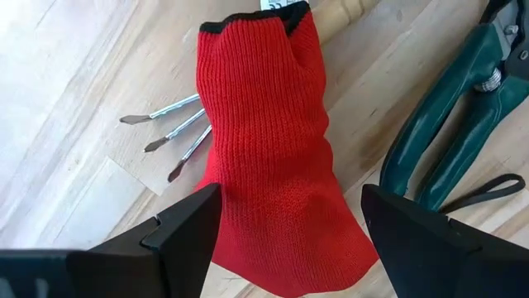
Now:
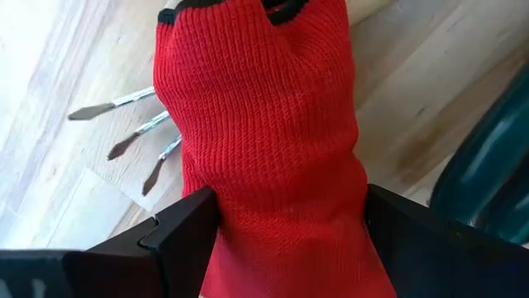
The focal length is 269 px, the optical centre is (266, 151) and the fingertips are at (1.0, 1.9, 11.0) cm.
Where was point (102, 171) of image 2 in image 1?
[122, 161]
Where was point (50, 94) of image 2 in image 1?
[85, 95]
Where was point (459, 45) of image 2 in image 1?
[395, 69]
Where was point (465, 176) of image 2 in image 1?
[400, 159]
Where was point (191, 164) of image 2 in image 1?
[218, 146]
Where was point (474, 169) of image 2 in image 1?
[405, 153]
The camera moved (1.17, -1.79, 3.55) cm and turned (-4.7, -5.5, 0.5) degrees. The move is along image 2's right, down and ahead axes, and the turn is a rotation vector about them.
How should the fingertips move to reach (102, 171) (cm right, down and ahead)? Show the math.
Match in image 1: (122, 161)
Lens distortion: small
With the camera's turn undone = (122, 161) rotated by (4.7, 5.5, -0.5) degrees = (154, 140)
Shift in x = 154 − 102 = 52 px
Pixels from centre = 154 − 266 = -112 px
Depth = (focal length × move right − pixels from centre × move ahead) / shift = (269 × 1.17 − (-112) × 3.55) / 52 = (314.73 − (-397.6)) / 52 = 712.33 / 52 = 13.7 cm
Right of the camera = (x − centre x) × depth / focal length = (102 − 266) × 13.7 / 269 = -8.4 cm
Down from the camera = (y − centre y) × depth / focal length = (171 − 151) × 13.7 / 269 = 1.0 cm
From the fingertips = (right, down, depth) − fingertips = (-8.4, 1.0, 13.7) − (1.0, 1.9, 11.0) = (-9.4, -0.9, 2.7) cm
Between the fingers? no
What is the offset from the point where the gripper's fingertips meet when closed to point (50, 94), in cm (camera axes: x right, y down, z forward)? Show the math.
Match in image 1: (85, 95)
Lens distortion: small
With the camera's turn undone = (85, 95) rotated by (4.7, 5.5, -0.5) degrees = (117, 77)
Shift in x = 117 − 50 = 67 px
Pixels from centre = 117 − 266 = -149 px
Depth = (focal length × move right − pixels from centre × move ahead) / shift = (269 × 1.17 − (-149) × 3.55) / 67 = (314.73 − (-528.95)) / 67 = 843.68 / 67 = 12.6 cm
Right of the camera = (x − centre x) × depth / focal length = (50 − 266) × 12.6 / 269 = -10.1 cm
Down from the camera = (y − centre y) × depth / focal length = (94 − 151) × 12.6 / 269 = -2.7 cm
From the fingertips = (right, down, depth) − fingertips = (-10.1, -2.7, 12.6) − (1.0, 1.9, 11.0) = (-11.1, -4.6, 1.6) cm
Between the fingers? no
